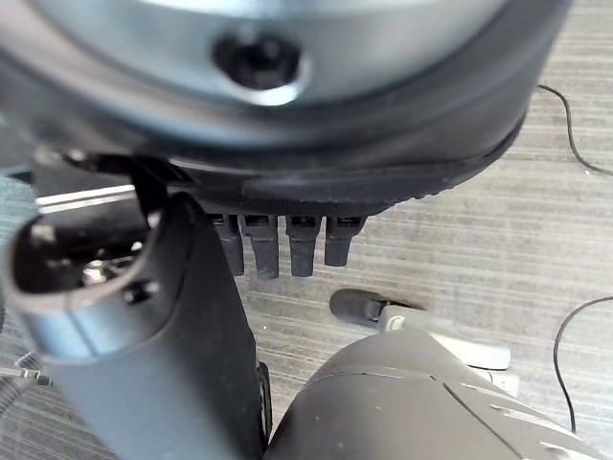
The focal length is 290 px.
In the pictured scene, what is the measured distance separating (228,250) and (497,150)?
4.50 inches

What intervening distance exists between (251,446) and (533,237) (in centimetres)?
61.9

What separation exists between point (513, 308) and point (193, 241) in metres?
0.62

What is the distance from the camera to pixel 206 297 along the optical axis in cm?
6.5

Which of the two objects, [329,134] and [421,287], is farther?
[421,287]

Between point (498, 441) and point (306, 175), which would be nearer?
point (306, 175)

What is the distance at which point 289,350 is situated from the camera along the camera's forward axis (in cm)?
58.3

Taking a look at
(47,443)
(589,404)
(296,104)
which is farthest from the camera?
(47,443)

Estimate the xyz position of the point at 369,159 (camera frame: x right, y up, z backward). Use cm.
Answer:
(1.3, 1.7, -6.1)

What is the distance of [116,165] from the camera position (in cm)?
5.5

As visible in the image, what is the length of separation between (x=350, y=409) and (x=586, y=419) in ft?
2.15

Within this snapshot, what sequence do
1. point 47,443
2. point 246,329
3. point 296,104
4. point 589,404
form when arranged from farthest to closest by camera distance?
point 47,443
point 589,404
point 246,329
point 296,104

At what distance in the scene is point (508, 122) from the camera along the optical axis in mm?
64

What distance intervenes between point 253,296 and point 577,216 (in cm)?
62.4

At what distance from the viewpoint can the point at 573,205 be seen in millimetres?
515

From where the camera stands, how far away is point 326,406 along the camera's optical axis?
114mm

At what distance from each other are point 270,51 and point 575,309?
2.235 ft

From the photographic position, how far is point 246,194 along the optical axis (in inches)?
2.84

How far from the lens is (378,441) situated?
87 mm

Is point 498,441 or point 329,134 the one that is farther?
point 498,441

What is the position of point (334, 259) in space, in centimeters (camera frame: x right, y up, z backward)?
(1.7, -1.1, -16.7)

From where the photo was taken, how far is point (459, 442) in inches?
3.53

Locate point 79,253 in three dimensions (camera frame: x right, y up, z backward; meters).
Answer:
(-0.044, -0.003, -0.056)
